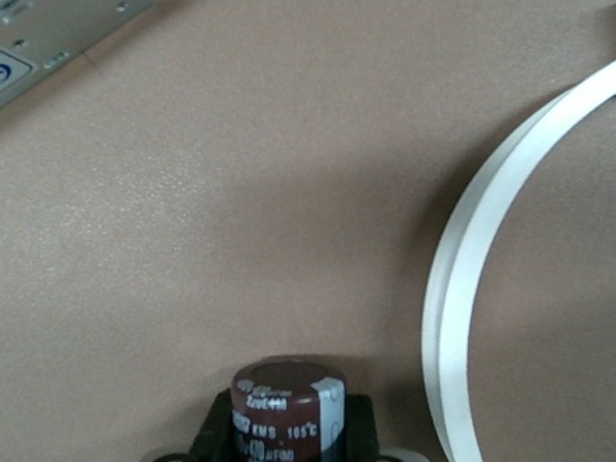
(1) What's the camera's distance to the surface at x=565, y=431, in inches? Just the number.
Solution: 6.1
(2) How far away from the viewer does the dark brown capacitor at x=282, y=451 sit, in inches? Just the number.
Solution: 5.1
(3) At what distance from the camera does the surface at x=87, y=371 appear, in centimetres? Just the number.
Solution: 16.0
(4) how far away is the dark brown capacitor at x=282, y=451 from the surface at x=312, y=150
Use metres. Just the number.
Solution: 0.081
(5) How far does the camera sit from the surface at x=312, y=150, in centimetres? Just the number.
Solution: 15.5
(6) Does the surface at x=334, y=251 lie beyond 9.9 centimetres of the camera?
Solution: yep
